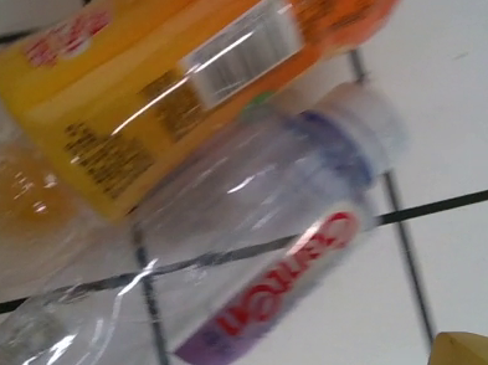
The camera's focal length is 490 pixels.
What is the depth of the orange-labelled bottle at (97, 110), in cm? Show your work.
Real size ≈ 5.3 cm
Edge pixels: (46, 31), (148, 190)
Size in the image = √((148 - 46)² + (190 - 31)²) = 189 px
Distance = focal length × real size / size in the image = 490 × 5.3 / 189 = 13.7 cm
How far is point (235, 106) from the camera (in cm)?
14.6
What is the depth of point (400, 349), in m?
0.183
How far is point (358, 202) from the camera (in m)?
0.139
